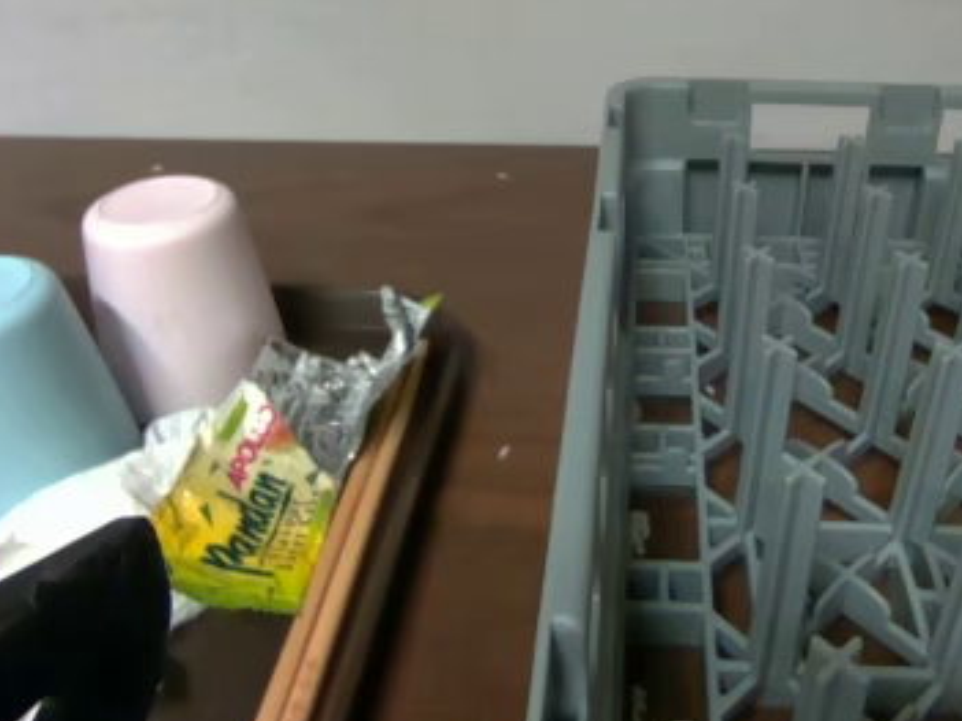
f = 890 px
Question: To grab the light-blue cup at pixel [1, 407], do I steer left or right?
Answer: From the hand's current position, the light-blue cup at pixel [1, 407] is to the left.

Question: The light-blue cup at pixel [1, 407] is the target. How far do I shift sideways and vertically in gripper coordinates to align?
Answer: The sideways and vertical offset from the gripper's axis to the light-blue cup at pixel [1, 407] is 19.7 cm to the left and 8.6 cm down.

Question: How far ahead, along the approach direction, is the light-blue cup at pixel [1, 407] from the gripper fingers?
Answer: Along where the gripper points, the separation between its tips and the light-blue cup at pixel [1, 407] is 16.3 cm.

